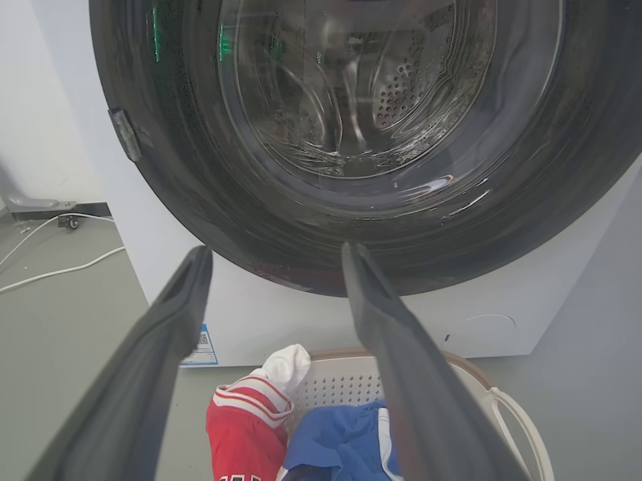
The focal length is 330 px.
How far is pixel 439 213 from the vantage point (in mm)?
371

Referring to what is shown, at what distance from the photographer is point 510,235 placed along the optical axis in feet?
1.199

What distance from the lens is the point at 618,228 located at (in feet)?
3.048

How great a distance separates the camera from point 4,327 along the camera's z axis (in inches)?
25.81

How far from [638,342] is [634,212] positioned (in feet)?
1.791

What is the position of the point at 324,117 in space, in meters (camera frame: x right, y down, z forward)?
(0.003, -0.138, 0.363)

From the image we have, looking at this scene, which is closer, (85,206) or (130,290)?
(130,290)

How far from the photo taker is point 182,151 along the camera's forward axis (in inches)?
11.85

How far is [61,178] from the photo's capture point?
0.931 meters

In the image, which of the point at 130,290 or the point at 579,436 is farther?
the point at 130,290

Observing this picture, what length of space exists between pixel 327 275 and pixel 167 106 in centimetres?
24.3

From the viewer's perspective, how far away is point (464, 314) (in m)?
0.507

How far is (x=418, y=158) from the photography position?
0.394m

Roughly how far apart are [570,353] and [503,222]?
1.427ft

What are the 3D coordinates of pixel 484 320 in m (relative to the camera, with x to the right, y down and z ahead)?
(0.246, 0.121, 0.520)

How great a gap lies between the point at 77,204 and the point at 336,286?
3.291 feet

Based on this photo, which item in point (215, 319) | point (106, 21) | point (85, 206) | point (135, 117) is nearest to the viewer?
point (106, 21)

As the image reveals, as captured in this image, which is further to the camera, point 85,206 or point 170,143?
point 85,206

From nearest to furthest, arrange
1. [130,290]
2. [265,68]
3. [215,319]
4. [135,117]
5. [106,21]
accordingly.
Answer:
1. [106,21]
2. [135,117]
3. [265,68]
4. [215,319]
5. [130,290]

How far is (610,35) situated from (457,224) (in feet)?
0.662

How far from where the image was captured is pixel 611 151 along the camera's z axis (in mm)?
314

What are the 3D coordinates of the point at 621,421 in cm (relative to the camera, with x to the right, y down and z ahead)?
(46.5, 28.0, 52.6)

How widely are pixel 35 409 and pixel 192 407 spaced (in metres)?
0.284
